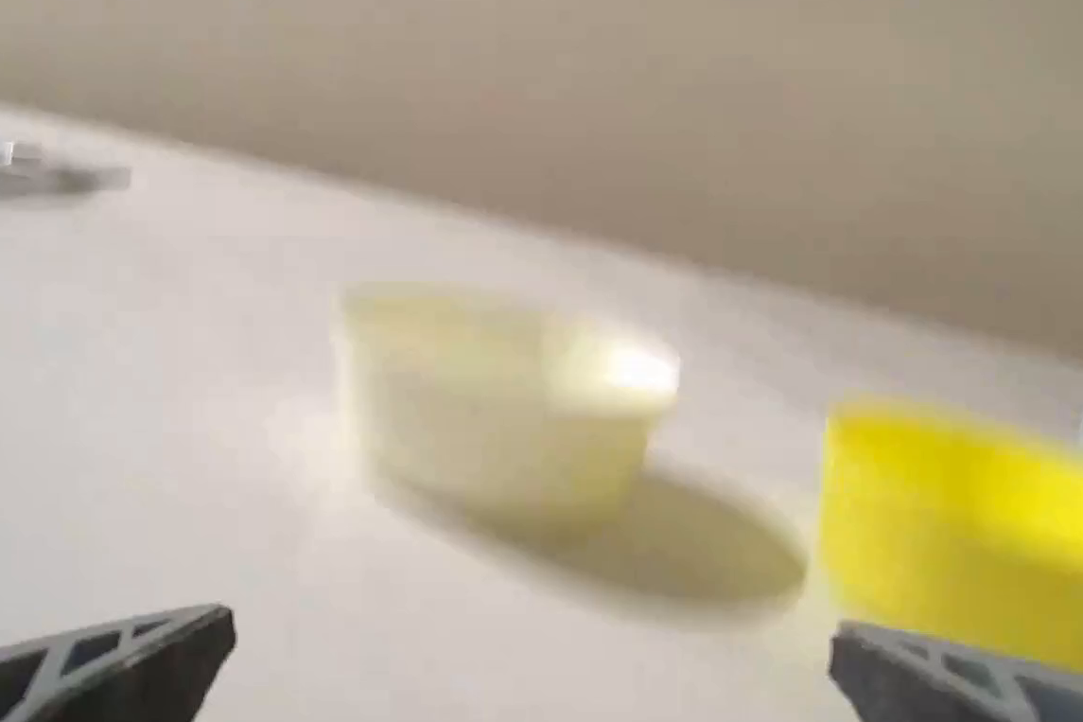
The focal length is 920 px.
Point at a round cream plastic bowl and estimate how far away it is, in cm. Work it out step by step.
Pixel: (503, 407)
Endpoints: (342, 375), (647, 445)
Apparent span = sqrt((647 - 342)^2 + (445 - 375)^2) = 313 px
Actual span ≈ 9.6 cm
Distance from the camera = focal length * actual span / apparent span = 920 * 9.6 / 313 = 28.2 cm
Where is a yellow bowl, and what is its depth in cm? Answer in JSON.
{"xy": [965, 531], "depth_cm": 23.4}
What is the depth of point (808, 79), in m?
1.123
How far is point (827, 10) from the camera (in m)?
1.100
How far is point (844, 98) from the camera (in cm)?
112.4
